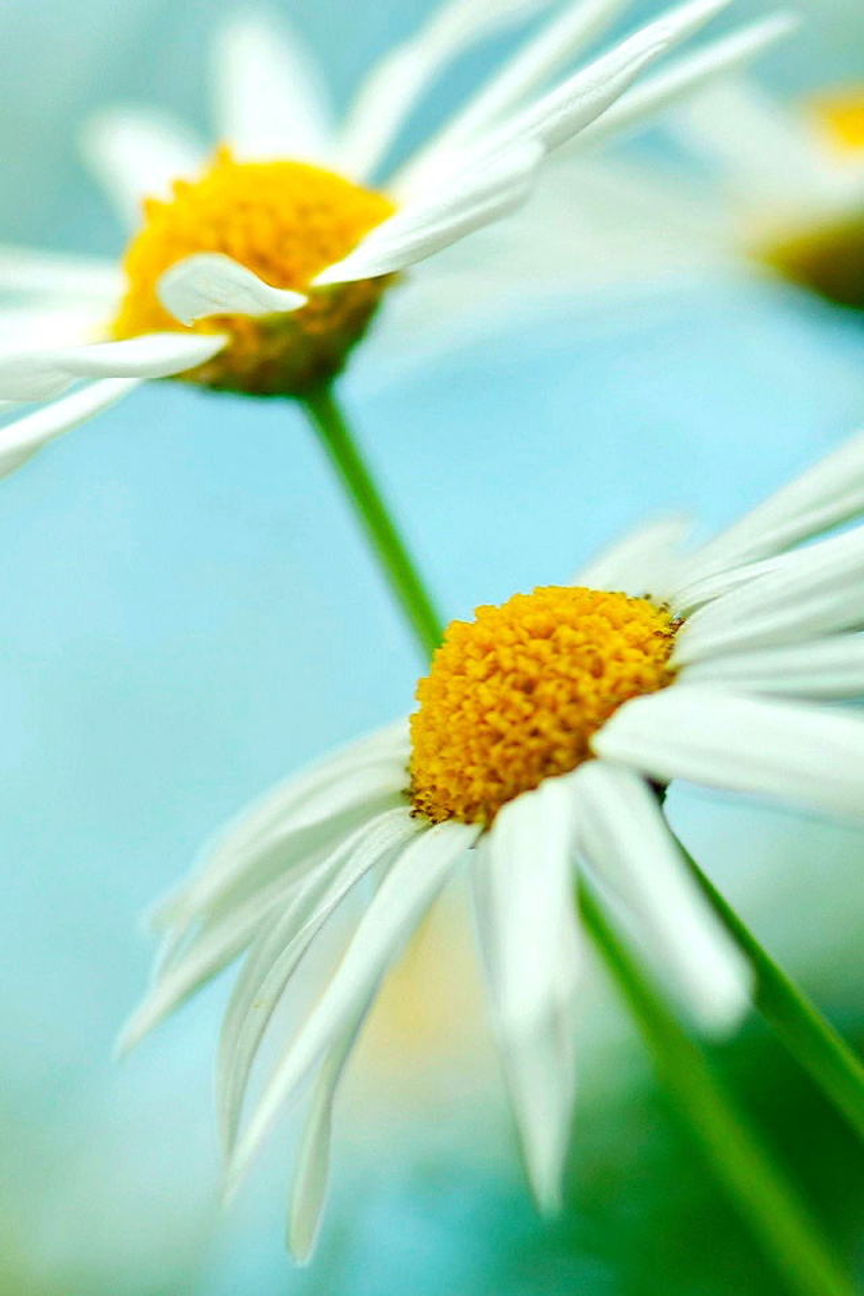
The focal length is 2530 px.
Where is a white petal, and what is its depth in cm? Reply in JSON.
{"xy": [533, 969], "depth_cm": 11.0}
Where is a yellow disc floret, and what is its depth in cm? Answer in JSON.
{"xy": [276, 251], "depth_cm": 16.2}
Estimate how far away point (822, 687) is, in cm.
12.0
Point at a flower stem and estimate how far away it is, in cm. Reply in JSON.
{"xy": [375, 520], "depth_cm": 15.3}
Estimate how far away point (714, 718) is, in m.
0.120
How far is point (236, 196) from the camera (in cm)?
16.7
